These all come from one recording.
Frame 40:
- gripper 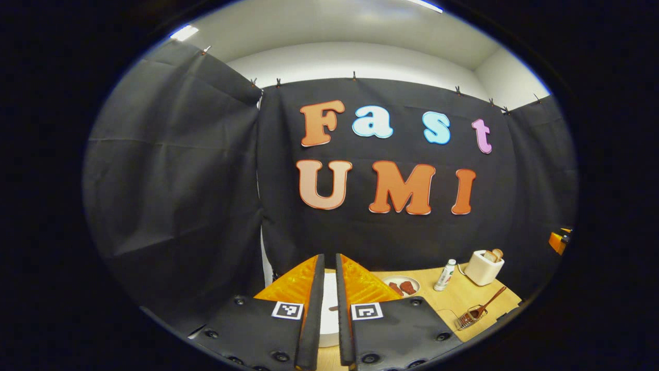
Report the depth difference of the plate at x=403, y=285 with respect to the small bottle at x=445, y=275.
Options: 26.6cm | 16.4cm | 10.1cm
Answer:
10.1cm
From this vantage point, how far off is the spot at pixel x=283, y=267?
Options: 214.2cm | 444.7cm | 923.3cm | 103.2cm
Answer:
103.2cm
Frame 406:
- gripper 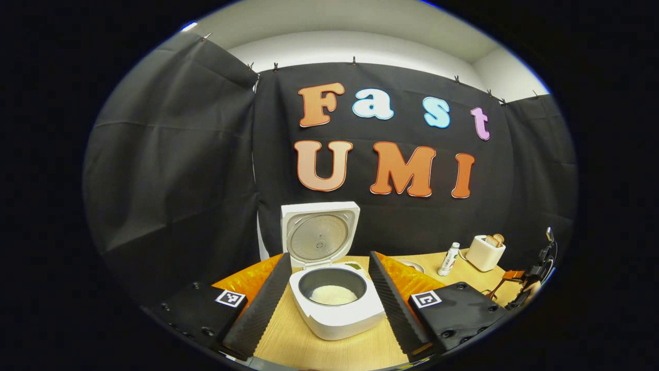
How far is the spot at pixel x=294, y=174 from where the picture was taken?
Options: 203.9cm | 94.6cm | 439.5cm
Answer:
94.6cm
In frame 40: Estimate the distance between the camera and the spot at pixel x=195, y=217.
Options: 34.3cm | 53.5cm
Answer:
53.5cm
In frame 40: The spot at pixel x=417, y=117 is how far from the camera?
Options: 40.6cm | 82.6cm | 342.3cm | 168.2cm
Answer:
82.6cm
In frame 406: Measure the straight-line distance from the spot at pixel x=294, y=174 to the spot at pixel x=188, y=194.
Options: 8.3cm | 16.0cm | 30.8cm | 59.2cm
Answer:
59.2cm
